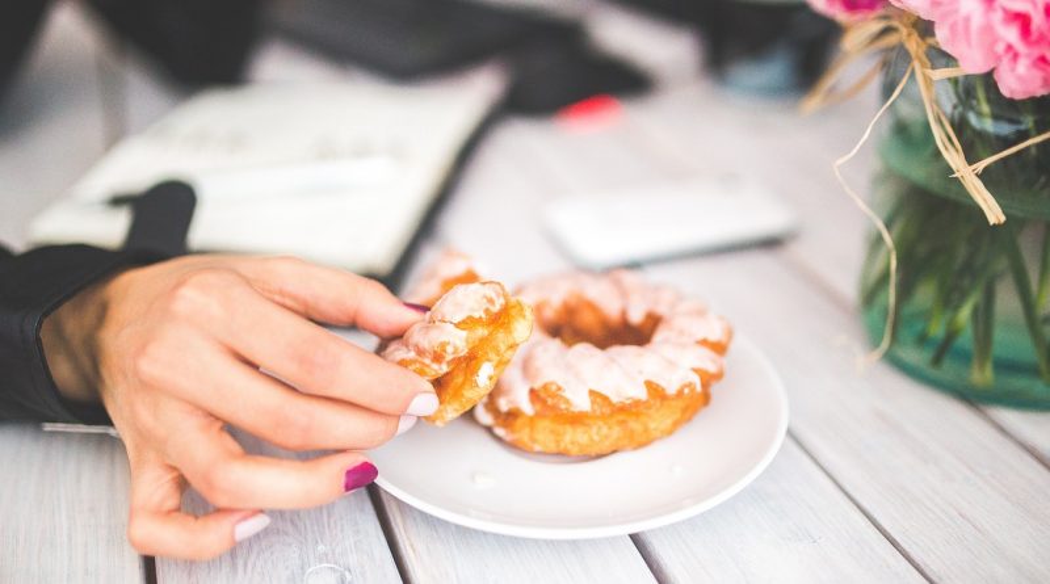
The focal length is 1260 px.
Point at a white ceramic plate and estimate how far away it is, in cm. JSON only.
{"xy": [596, 483], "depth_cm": 41.6}
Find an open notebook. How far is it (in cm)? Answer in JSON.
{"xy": [293, 168], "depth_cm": 59.7}
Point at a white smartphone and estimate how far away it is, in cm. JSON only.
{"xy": [667, 221], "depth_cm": 60.4}
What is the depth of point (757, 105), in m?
0.783
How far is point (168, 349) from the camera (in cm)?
38.0
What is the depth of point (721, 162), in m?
0.704
